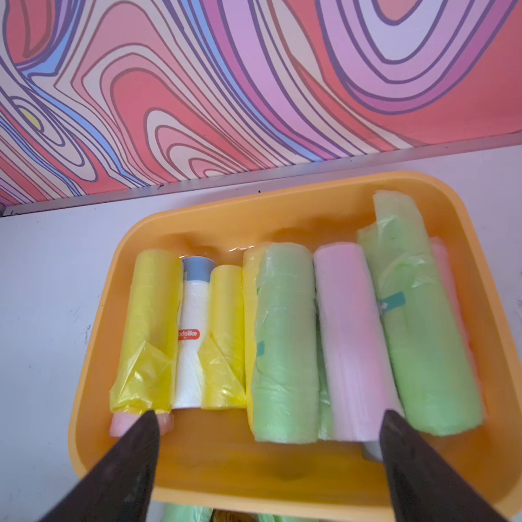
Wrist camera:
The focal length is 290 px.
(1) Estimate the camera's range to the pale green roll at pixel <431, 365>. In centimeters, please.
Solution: It's roughly 19.1 cm from the lens.
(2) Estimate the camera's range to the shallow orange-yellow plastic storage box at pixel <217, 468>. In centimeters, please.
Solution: It's roughly 26.1 cm from the lens.
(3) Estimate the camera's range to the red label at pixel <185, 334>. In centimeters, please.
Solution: It's roughly 29.9 cm from the lens.
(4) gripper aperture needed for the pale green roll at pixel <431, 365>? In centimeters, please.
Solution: 4.6 cm or so.
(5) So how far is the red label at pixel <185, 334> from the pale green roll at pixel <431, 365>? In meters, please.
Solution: Around 0.220 m.
